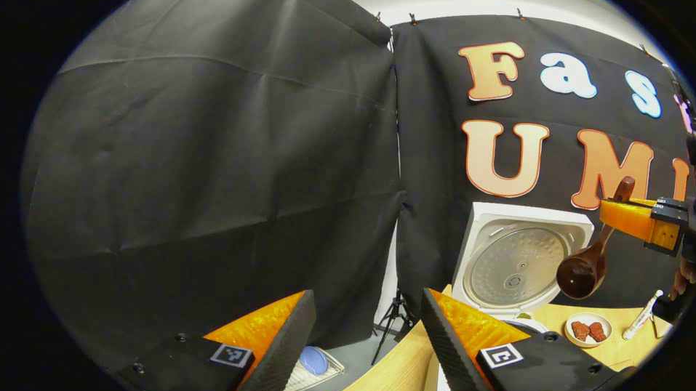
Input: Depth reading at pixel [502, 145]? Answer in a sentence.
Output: By my estimate, pixel [502, 145] is 28.5 inches from the camera.
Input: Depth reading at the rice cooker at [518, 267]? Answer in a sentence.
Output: By my estimate, the rice cooker at [518, 267] is 12.2 inches from the camera.
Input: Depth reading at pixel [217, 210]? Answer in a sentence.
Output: By my estimate, pixel [217, 210] is 16.1 inches from the camera.
